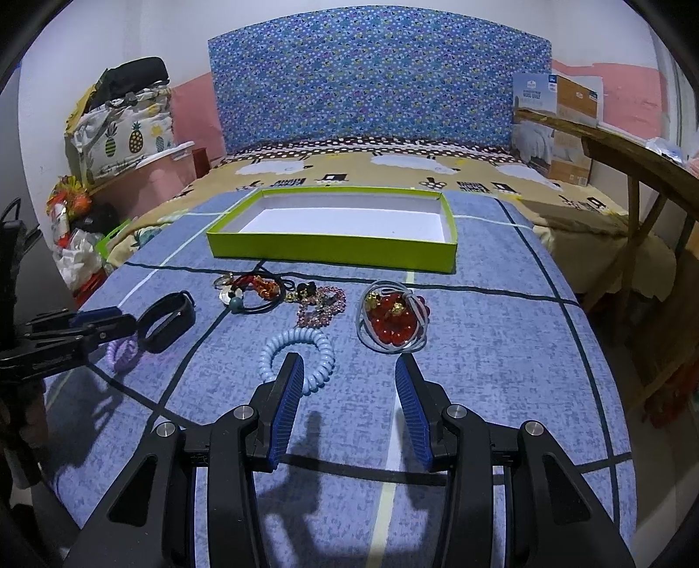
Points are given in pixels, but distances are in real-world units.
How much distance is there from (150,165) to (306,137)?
32.95 inches

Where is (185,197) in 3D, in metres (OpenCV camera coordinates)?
(-0.548, -0.322, 0.746)

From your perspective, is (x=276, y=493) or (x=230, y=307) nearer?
(x=276, y=493)

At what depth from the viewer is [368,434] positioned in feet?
0.44

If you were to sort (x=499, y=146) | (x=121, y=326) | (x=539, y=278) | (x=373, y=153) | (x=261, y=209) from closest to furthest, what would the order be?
(x=121, y=326)
(x=539, y=278)
(x=261, y=209)
(x=373, y=153)
(x=499, y=146)

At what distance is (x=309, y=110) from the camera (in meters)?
1.19

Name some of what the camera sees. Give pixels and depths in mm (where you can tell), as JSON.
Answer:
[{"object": "blue patterned headboard", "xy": [371, 79], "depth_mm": 1048}, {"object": "light blue coil hair tie", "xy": [326, 357]}, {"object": "empty green box", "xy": [332, 251], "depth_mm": 259}, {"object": "wooden table", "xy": [634, 157]}, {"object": "yellow quilt", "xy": [393, 171], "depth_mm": 817}]

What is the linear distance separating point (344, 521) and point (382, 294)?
151mm

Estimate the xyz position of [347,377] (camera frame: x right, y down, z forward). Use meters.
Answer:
(0.000, 0.054, 0.166)

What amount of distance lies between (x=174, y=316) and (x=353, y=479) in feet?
0.61

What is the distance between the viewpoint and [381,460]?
4.78 inches

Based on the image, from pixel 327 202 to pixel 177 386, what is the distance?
0.32 m

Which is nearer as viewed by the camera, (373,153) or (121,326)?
(121,326)

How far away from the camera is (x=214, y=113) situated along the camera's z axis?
1184mm

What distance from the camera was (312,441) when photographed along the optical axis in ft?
0.43

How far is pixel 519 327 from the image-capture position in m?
0.19

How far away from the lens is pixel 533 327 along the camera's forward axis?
0.601ft

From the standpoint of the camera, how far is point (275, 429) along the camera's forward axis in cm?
7.3
